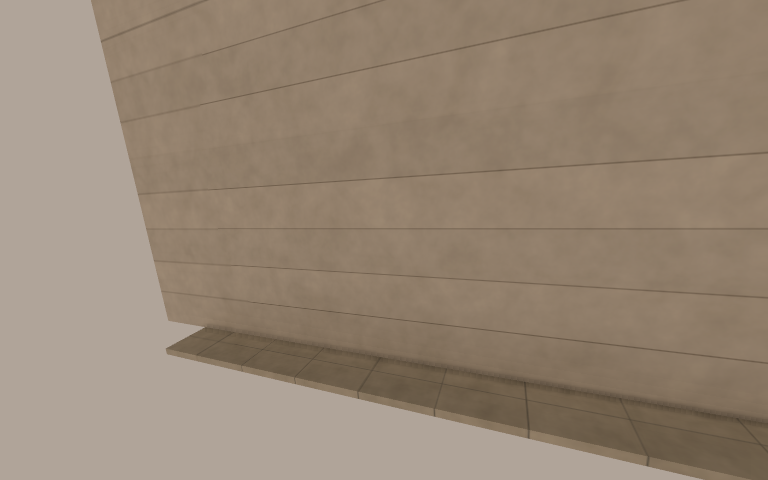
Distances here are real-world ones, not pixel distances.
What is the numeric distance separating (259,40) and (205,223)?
4.566 ft

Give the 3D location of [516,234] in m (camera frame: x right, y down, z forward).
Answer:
(0.693, -0.029, 1.580)

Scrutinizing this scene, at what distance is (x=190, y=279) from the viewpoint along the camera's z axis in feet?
8.644

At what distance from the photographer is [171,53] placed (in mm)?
2151

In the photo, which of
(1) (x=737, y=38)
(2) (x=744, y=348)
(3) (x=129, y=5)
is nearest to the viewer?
(1) (x=737, y=38)

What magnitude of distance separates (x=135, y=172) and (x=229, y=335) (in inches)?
63.39

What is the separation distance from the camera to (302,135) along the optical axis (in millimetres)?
1913

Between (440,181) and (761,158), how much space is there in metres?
1.266

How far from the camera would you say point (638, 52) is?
125.0cm

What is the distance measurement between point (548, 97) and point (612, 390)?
152.1cm

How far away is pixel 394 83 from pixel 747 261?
5.853 feet

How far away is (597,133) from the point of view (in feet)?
4.464

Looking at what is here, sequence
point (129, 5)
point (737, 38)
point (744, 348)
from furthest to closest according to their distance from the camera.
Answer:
point (129, 5) > point (744, 348) > point (737, 38)

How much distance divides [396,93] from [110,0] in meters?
2.404

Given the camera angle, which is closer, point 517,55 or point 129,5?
point 517,55

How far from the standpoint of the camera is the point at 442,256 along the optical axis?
175.4cm

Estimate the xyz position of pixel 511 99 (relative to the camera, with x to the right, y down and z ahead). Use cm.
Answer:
(61.3, -67.6, 145.3)

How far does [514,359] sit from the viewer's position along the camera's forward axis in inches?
68.27

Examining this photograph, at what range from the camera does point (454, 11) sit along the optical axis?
57.39 inches

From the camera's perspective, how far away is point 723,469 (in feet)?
3.891

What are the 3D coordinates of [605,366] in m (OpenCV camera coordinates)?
(1.148, 0.656, 1.566)

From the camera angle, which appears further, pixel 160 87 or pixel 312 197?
pixel 160 87

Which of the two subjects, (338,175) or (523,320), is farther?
(338,175)
